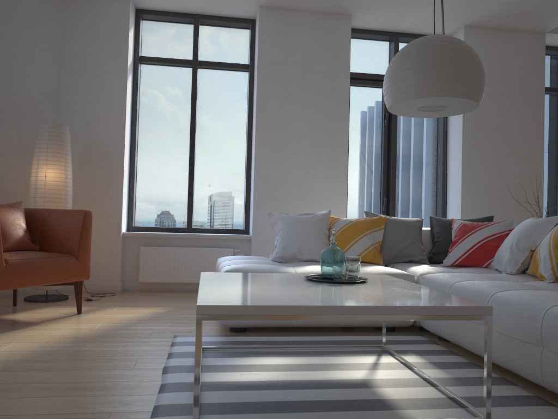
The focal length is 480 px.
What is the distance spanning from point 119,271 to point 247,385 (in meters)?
3.03

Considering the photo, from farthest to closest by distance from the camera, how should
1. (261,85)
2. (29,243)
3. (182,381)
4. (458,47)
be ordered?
(261,85) > (29,243) > (458,47) > (182,381)

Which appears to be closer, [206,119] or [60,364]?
[60,364]

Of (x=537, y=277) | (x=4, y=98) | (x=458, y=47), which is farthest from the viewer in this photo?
(x=4, y=98)

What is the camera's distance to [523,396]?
6.85ft

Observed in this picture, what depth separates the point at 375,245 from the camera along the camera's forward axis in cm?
387

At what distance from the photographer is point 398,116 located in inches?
226

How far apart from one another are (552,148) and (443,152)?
1.52 metres

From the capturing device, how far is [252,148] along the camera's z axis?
534 cm

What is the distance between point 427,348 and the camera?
2886mm

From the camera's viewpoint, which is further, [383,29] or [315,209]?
[383,29]

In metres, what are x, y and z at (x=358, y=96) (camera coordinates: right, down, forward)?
(0.94, -1.33, 5.67)

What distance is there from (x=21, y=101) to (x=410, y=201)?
424cm

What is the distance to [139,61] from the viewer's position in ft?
17.2

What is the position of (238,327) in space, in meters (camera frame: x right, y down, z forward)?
(-0.27, 0.78, 3.21)

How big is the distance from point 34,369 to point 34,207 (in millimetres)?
2206

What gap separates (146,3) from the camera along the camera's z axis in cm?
508

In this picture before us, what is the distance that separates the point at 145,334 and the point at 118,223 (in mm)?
1976

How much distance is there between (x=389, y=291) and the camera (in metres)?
2.14

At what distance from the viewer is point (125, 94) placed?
15.9ft

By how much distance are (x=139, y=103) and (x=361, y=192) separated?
270 centimetres

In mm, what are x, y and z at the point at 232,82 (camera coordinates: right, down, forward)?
(-527, -1438, 5461)

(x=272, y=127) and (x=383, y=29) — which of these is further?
(x=383, y=29)
